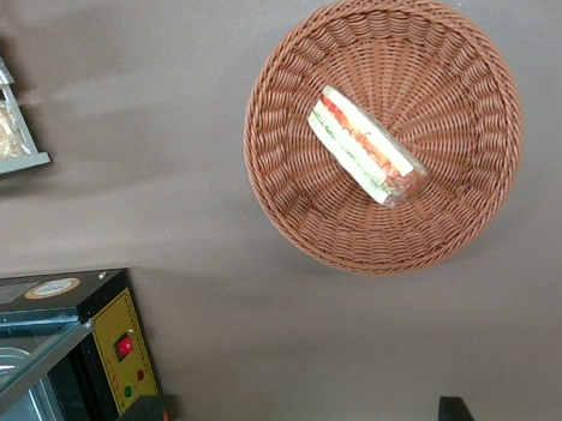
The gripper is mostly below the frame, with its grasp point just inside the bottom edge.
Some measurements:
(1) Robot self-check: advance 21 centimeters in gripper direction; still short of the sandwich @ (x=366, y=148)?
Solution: yes
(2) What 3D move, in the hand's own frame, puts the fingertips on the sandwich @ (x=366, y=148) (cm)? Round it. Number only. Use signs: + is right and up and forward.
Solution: [+4, +11, +31]
